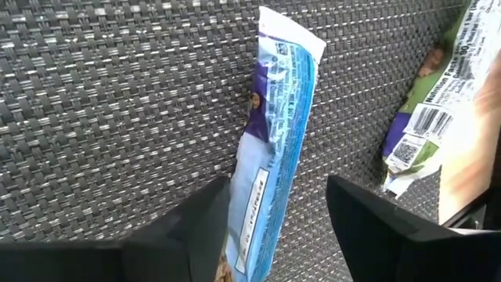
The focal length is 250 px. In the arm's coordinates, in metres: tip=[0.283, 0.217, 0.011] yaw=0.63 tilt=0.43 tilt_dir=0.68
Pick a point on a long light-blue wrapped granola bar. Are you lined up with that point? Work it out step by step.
Long light-blue wrapped granola bar: pixel (275, 149)
Spot straight below the gripper: (253, 163)
Gap right in the image ≈ -0.004 m
Gap up in the image ≈ 0.019 m
Image right, in the arm's axes = (cos(yaw), sin(yaw)) = (cos(0.63), sin(0.63)) = (0.808, 0.589)
Image up, in the arm's axes = (-sin(yaw), cos(yaw)) = (-0.589, 0.808)
Move = gap right * image right + gap up * image up = -0.004 * (0.808, 0.589) + 0.019 * (-0.589, 0.808) = (-0.014, 0.013) m
New position = tip + move = (0.283, 0.217) + (-0.014, 0.013) = (0.269, 0.230) m
Distance to move = sqrt((-0.014)^2 + 0.013^2) = 0.019 m
Lined up (within 0.02 m)? 0.019 < 0.02, so yes
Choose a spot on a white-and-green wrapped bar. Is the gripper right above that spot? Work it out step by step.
White-and-green wrapped bar: pixel (442, 103)
Spot straight below the gripper: (253, 163)
Gap right in the image ≈ 0.109 m
Gap up in the image ≈ 0.028 m
Image right, in the arm's axes = (cos(yaw), sin(yaw)) = (cos(0.63), sin(0.63)) = (0.808, 0.589)
Image up, in the arm's axes = (-sin(yaw), cos(yaw)) = (-0.589, 0.808)
Move = gap right * image right + gap up * image up = 0.109 * (0.808, 0.589) + 0.028 * (-0.589, 0.808) = (0.072, 0.087) m
New position = tip + move = (0.283, 0.217) + (0.072, 0.087) = (0.355, 0.304) m
Distance to move = sqrt(0.072^2 + 0.087^2) = 0.113 m
Lined up (within 0.02 m)? 0.113 >= 0.02, so no
